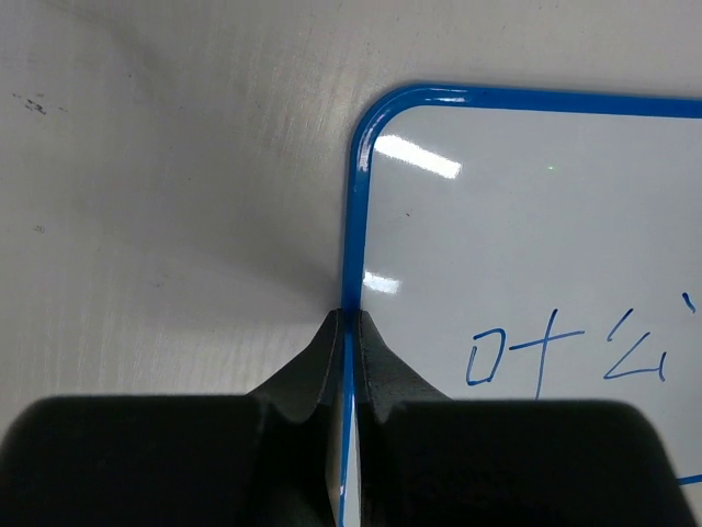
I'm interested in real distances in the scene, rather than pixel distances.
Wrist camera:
Query: Measure point (656,103) to point (117,228), straight line. Reply in plain English.
Result: Close to 17.5 centimetres.
Query: Tell me the distance between the camera and point (656,103). Reply in plain English.
Result: Somewhere near 14.1 centimetres.
Query: Tell me the distance from the viewpoint to point (294,56). Reply in plain English.
Result: 11.4 centimetres.
Query: distance from camera to point (479,120)? Reply in plain English.
Result: Around 13.1 centimetres.
Query: Compute the depth of point (111,311) in camera coordinates. Reply in plain English.
Result: Close to 13.4 centimetres.
Query: What's nearer the camera in this picture, point (595,335) or point (476,456)? Reply in plain English.
Result: The nearer one is point (476,456).
Query: From where this photo was taken, how far away is point (117,228)? Reply in plain English.
Result: 12.4 centimetres or so.
Query: Point (294,56) is how far from point (479,120)? Reply in plain English.
Result: About 5.8 centimetres.
